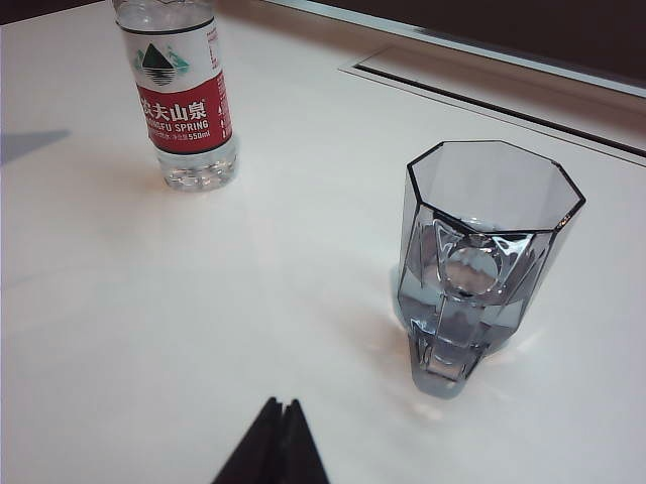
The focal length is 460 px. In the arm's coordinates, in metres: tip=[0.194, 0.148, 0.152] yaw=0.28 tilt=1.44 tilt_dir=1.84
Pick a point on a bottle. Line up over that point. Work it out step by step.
Bottle: pixel (172, 35)
Spot straight below the gripper: below the picture
Error right in the picture ≈ -0.100 m
Error up in the picture ≈ 0.268 m
Picture right, in the arm's axes = (cos(yaw), sin(yaw)) = (cos(0.28), sin(0.28)) = (0.961, 0.276)
Picture up, in the arm's axes = (-sin(yaw), cos(yaw)) = (-0.276, 0.961)
Move = error right * picture right + error up * picture up = -0.100 * (0.961, 0.276) + 0.268 * (-0.276, 0.961) = (-0.170, 0.230) m
Target = tip + move = (0.194, 0.148) + (-0.170, 0.230) = (0.024, 0.378) m
Length of the move = sqrt((-0.170)^2 + 0.230^2) = 0.286 m
Lined up before the move (within 0.02 m)? 0.286 >= 0.02, so no
